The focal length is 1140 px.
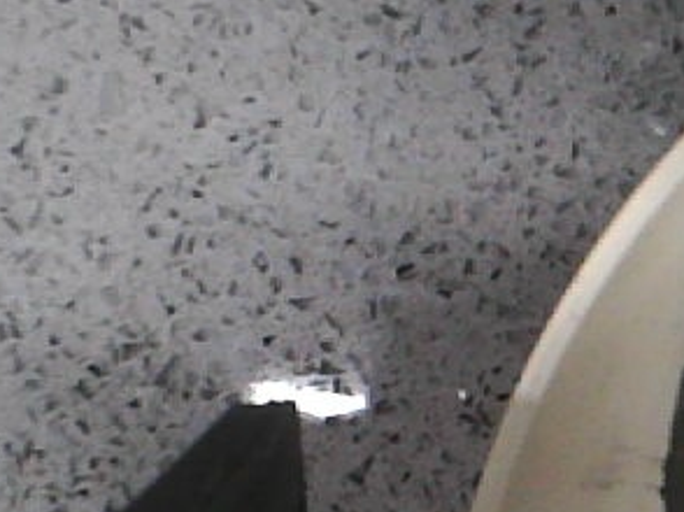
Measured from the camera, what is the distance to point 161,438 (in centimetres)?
16.1

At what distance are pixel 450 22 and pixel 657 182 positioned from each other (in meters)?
0.045

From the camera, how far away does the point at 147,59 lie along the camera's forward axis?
0.160 metres

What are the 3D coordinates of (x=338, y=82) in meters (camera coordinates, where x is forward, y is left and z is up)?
(0.153, 0.000, 0.023)

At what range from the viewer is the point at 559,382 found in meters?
0.121

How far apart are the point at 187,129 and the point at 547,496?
0.070 metres

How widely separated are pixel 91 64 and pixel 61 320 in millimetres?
36

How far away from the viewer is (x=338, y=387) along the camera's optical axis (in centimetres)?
15.4

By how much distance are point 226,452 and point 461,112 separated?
0.062m

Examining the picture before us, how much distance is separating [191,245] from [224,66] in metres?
0.025

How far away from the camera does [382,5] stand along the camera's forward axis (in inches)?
5.97

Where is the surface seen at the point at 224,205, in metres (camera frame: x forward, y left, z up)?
(0.158, 0.016, 0.007)

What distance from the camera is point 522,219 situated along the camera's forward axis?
147 millimetres

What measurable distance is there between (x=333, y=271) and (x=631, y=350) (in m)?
0.043

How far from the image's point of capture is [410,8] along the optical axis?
0.151m

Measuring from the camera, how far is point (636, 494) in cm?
13.8

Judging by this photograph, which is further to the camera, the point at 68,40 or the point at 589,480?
the point at 68,40

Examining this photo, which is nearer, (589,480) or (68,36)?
(589,480)

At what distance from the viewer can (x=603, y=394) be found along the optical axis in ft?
0.424

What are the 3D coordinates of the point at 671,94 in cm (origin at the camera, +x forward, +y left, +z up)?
(14.2, -4.2, 2.1)
